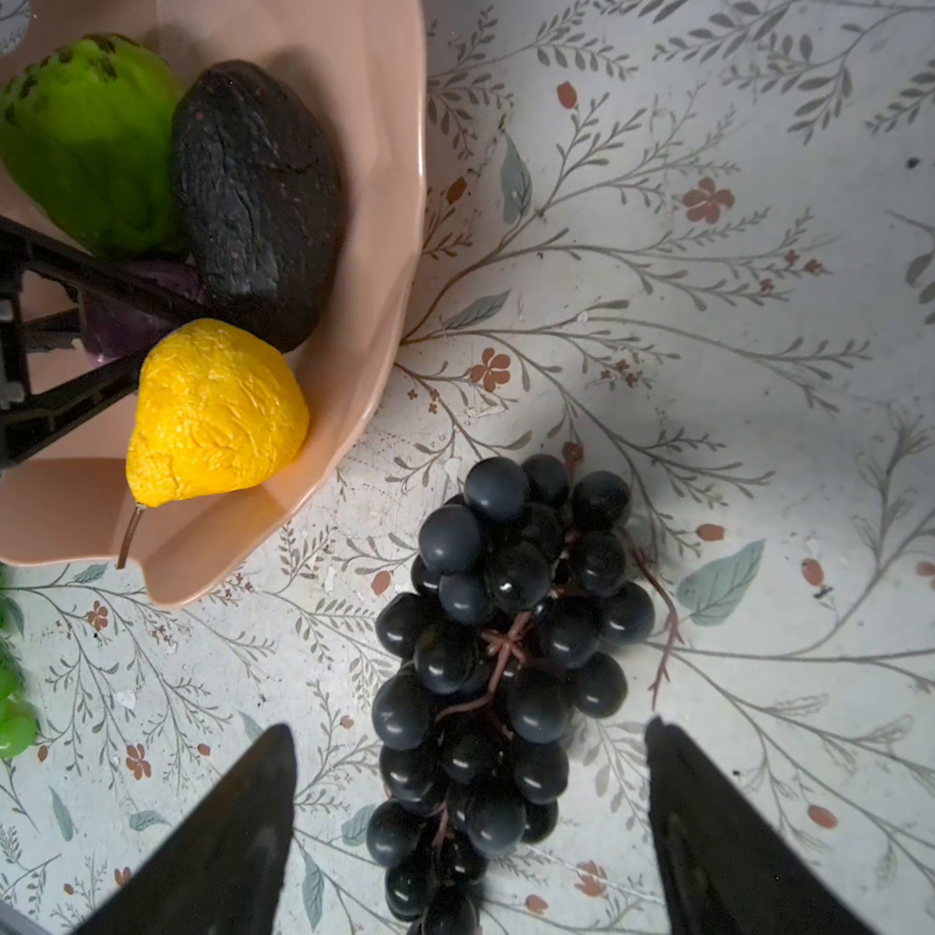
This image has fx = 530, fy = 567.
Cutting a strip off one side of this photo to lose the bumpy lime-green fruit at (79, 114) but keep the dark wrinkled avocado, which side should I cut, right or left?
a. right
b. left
b. left
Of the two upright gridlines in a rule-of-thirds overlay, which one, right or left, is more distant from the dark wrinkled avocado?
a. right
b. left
a. right
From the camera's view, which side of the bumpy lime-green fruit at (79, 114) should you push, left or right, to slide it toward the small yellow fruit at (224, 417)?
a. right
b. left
b. left
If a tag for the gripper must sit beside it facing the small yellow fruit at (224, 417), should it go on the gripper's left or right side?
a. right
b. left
b. left
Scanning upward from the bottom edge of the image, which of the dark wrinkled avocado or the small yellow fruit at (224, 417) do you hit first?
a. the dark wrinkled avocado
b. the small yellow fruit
b. the small yellow fruit
